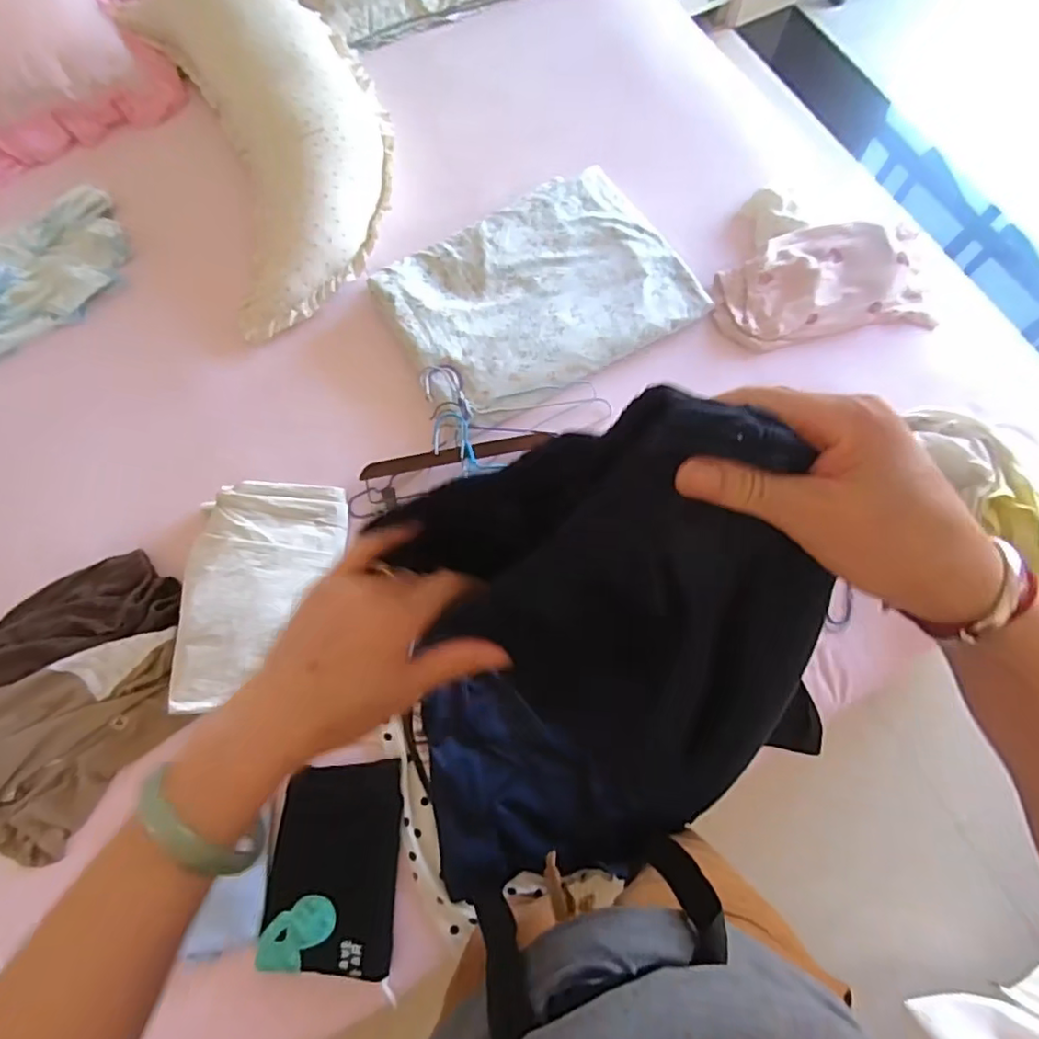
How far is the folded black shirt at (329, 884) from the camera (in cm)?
78.2
